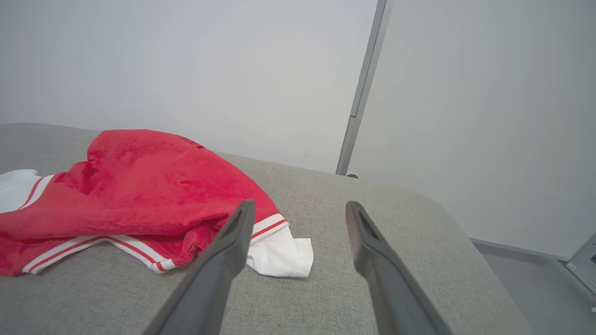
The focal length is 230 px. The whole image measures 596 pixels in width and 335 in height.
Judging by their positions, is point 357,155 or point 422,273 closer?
point 422,273

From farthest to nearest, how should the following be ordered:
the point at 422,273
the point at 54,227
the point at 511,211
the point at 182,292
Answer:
the point at 511,211, the point at 422,273, the point at 54,227, the point at 182,292

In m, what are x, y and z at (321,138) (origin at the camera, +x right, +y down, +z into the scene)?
(0.072, -0.082, 0.687)

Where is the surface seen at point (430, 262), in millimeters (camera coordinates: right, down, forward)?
(181, 129, 306)

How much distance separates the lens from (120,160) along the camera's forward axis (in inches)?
13.45

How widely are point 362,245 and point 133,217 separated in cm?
23.9

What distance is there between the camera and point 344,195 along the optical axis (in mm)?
418

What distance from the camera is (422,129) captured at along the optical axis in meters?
0.657

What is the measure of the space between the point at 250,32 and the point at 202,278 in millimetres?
631

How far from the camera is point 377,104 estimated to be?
2.093 ft

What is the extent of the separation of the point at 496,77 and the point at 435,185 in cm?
34.0

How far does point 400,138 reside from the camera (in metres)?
0.675

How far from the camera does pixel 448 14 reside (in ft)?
1.740

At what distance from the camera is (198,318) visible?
6.0 cm

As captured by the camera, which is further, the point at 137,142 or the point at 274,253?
the point at 137,142

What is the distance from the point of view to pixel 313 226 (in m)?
0.322

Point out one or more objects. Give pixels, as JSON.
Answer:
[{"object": "garment", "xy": [139, 186]}]

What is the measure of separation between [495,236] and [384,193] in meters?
0.671
